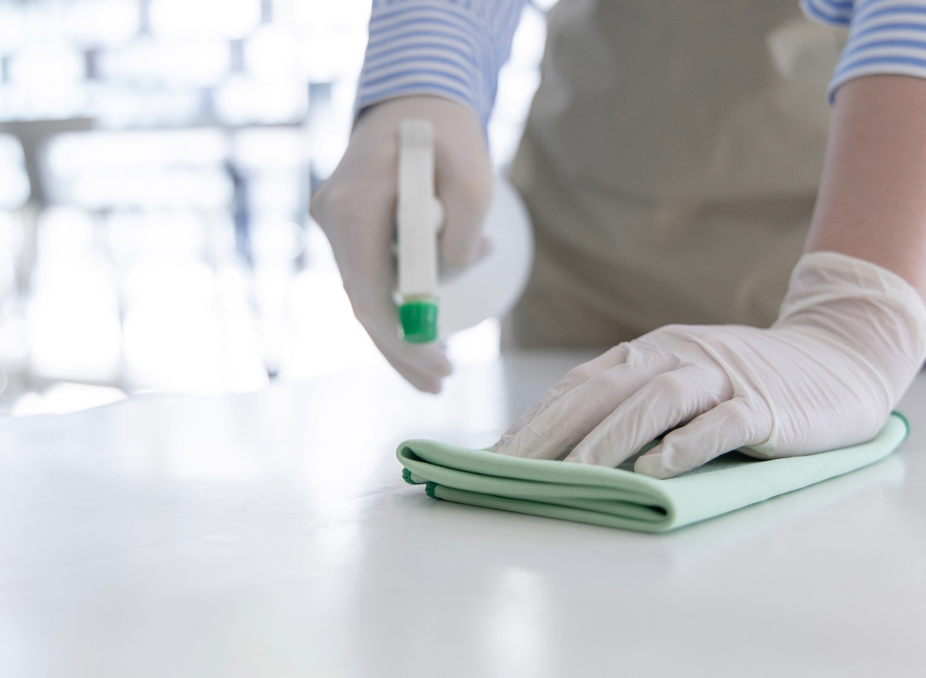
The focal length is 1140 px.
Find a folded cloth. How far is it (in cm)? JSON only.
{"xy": [622, 483], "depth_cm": 43.2}
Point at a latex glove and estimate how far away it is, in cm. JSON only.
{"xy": [375, 216], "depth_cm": 60.0}
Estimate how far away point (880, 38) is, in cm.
59.2
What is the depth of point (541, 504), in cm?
46.3
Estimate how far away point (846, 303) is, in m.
0.581
